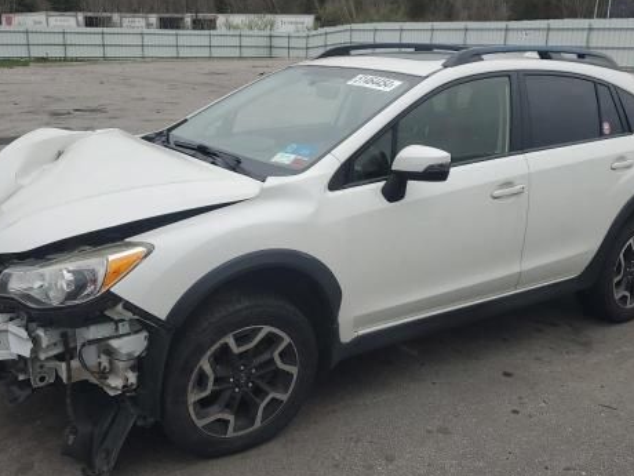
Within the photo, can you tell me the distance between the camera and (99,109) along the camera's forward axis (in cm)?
1721

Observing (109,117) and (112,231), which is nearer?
(112,231)

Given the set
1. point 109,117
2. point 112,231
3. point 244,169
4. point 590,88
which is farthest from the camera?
point 109,117

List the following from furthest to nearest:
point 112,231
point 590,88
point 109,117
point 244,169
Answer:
point 109,117 > point 590,88 > point 244,169 > point 112,231

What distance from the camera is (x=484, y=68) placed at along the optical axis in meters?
4.03

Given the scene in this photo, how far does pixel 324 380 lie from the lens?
4039 millimetres

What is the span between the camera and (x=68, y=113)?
53.6 feet

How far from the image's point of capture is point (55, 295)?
9.25 feet

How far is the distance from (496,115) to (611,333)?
1714mm

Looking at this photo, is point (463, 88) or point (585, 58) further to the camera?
point (585, 58)

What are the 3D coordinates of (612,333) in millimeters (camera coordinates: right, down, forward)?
(1901, 612, 4761)

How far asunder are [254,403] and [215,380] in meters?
0.25

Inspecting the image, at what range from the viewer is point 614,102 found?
4.70m

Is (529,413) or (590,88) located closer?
(529,413)

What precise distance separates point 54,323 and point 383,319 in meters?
1.56

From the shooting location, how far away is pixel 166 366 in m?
3.00

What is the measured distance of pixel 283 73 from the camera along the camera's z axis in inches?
183

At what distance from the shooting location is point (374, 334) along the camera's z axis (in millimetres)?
3635

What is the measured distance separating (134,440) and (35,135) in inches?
76.7

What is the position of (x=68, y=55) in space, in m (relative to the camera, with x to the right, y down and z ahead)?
(-14.51, -10.61, 43.51)

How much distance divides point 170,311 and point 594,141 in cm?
288

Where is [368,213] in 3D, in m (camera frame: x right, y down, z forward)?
(0.24, -0.11, 3.45)

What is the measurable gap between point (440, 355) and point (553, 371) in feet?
2.10
